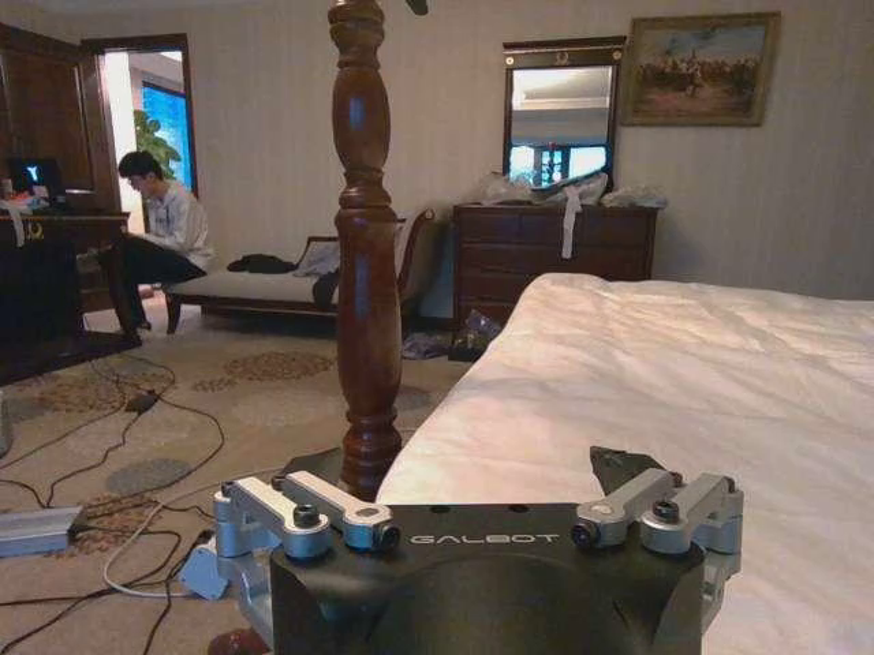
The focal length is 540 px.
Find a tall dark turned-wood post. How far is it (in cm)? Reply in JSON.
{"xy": [369, 340], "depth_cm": 78.5}
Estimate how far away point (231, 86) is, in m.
3.918
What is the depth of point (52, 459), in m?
1.797
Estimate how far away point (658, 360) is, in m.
0.763
